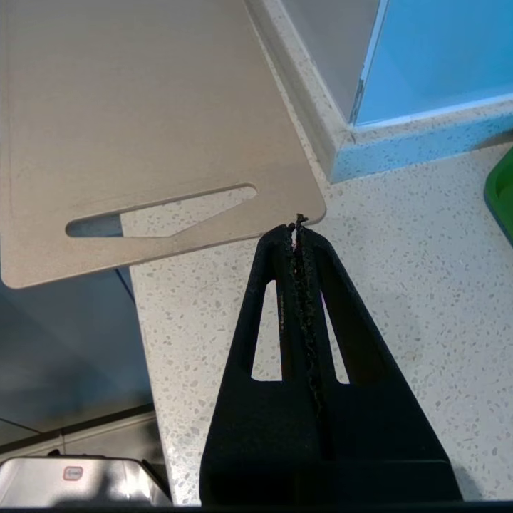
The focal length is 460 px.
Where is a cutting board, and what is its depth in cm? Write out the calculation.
Position in the image: (147, 122)
Edges: (0, 143), (298, 141)
Size in pixels = sqrt((298 - 0)^2 + (143 - 141)^2) = 298 px
Actual size ≈ 27.5 cm
Distance from the camera = focal length * actual size / size in pixels = 460 * 27.5 / 298 = 42.4 cm
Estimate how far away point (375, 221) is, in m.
0.380
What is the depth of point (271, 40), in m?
0.442
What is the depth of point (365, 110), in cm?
35.0
